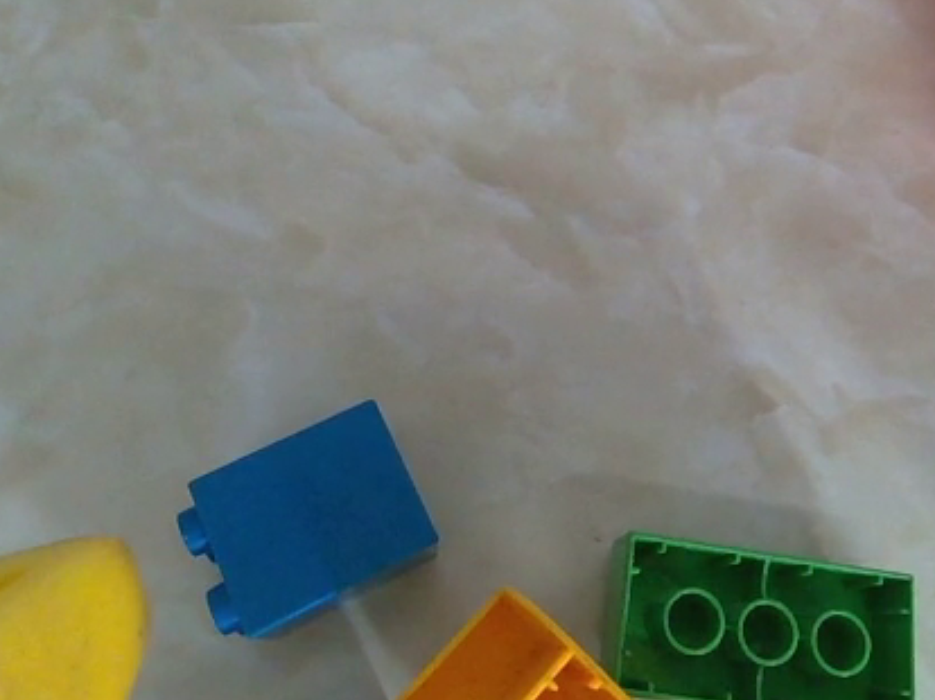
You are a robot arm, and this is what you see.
### Which way, right or left, would the green brick at <732, 628> travel in the picture if someone kicked it straight away from the blue brick at <310, 518>?
right

### If I push the blue brick at <310, 518> from its right side, will it move away from the centre or toward the centre of the photo?
away from the centre

